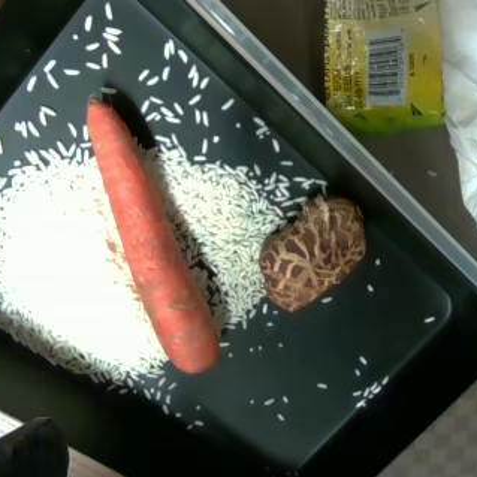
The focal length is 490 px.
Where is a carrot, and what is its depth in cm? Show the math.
Pixel: (175, 304)
Opposite edges: (88, 107), (204, 370)
Apparent span = √((204 - 88)² + (370 - 107)²) = 287 px
Physical span ≈ 13.2 cm
Distance = focal length × physical span / apparent span = 490 × 13.2 / 287 = 22.5 cm
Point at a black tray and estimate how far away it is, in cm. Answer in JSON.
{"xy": [265, 473], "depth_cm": 30.8}
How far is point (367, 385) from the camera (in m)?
0.298
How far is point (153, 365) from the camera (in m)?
0.268
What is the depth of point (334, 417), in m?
0.302
